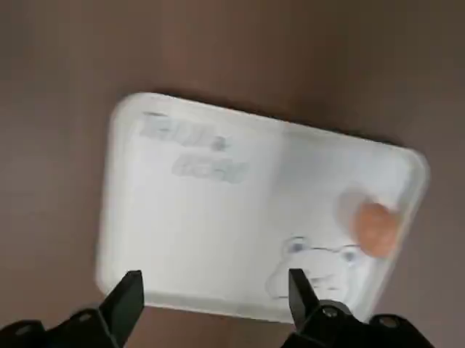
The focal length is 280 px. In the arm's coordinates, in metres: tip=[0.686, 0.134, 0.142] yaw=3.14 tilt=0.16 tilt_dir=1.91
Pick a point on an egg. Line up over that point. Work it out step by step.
Egg: at (374, 227)
Spot straight below the gripper: (218, 194)
Error right in the image ≈ 0.154 m
Error up in the image ≈ -0.030 m
Image right, in the arm's axes = (cos(yaw), sin(yaw)) = (cos(3.14), sin(3.14)) = (-1.000, 0.002)
Image up, in the arm's axes = (-sin(yaw), cos(yaw)) = (-0.002, -1.000)
Move = error right × image right + error up × image up = 0.154 × (-1.000, 0.002) + (-0.030) × (-0.002, -1.000) = (-0.154, 0.030) m
Target = tip + move = (0.686, 0.134) + (-0.154, 0.030) = (0.532, 0.164) m
Distance to move = √((-0.154)² + 0.030²) = 0.157 m
Lined up to begin with (within 0.02 m)? 0.157 ≥ 0.02, so no
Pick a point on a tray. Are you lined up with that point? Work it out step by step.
Tray: at (219, 210)
Spot straight below the gripper: (218, 194)
Error right in the image ≈ 0.001 m
Error up in the image ≈ -0.018 m
Image right, in the arm's axes = (cos(yaw), sin(yaw)) = (cos(3.14), sin(3.14)) = (-1.000, 0.002)
Image up, in the arm's axes = (-sin(yaw), cos(yaw)) = (-0.002, -1.000)
Move = error right × image right + error up × image up = 0.001 × (-1.000, 0.002) + (-0.018) × (-0.002, -1.000) = (-0.001, 0.018) m
Target = tip + move = (0.686, 0.134) + (-0.001, 0.018) = (0.685, 0.152) m
Distance to move = √((-0.001)² + 0.018²) = 0.018 m
Lined up (within 0.02 m)? 0.018 < 0.02, so yes
